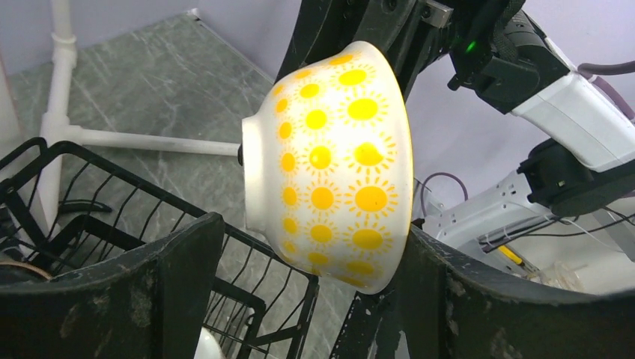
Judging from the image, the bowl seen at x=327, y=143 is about 9.2 cm long.
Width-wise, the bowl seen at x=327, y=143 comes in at 6.5 cm.
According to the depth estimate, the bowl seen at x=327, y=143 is 11.4 cm from the camera.
